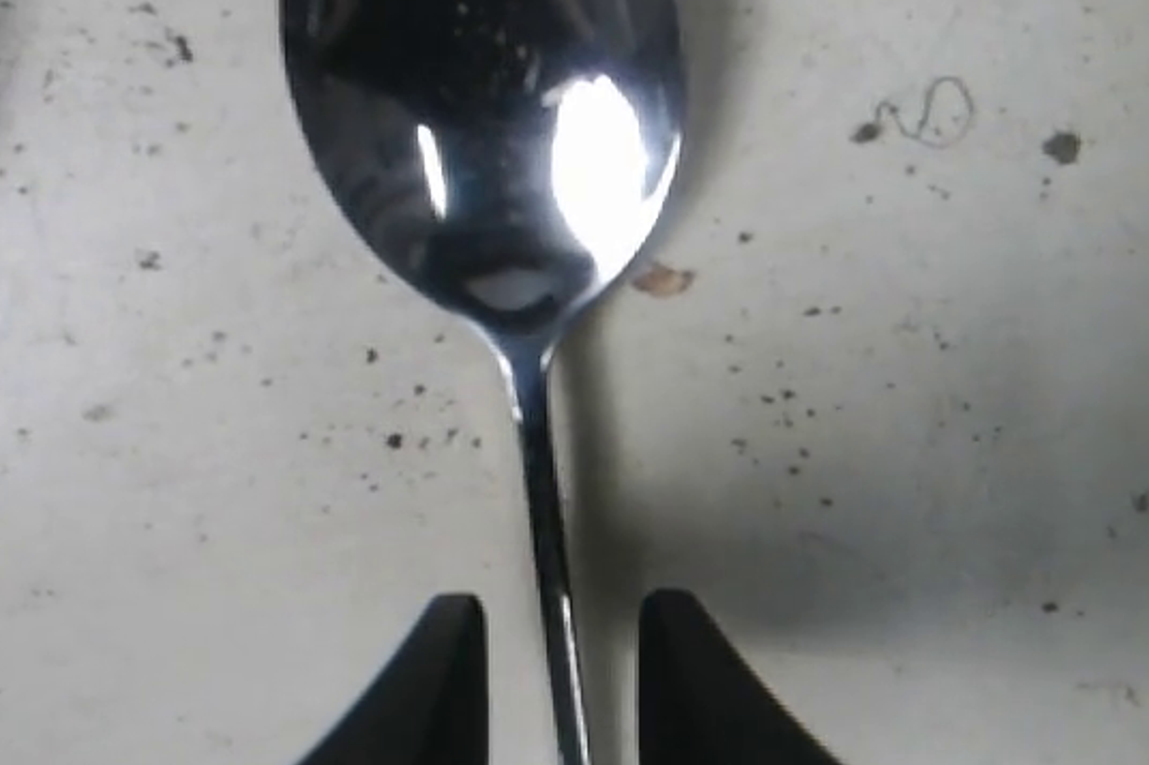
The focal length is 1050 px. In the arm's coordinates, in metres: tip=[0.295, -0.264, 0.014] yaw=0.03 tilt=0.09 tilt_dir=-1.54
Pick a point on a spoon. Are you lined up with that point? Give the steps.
Spoon: at (489, 78)
Where the gripper would land: (562, 605)
Error right in the picture ≈ -0.007 m
Error up in the picture ≈ 0.064 m
Picture right, in the arm's axes = (cos(yaw), sin(yaw)) = (cos(0.03), sin(0.03)) = (1.000, 0.030)
Picture up, in the arm's axes = (-sin(yaw), cos(yaw)) = (-0.030, 1.000)
Move = error right × picture right + error up × picture up = -0.007 × (1.000, 0.030) + 0.064 × (-0.030, 1.000) = (-0.009, 0.064) m
New position = tip + move = (0.295, -0.264) + (-0.009, 0.064) = (0.286, -0.200) m
Length of the move = √((-0.009)² + 0.064²) = 0.065 m
Lined up (within 0.02 m)? 0.065 ≥ 0.02, so no
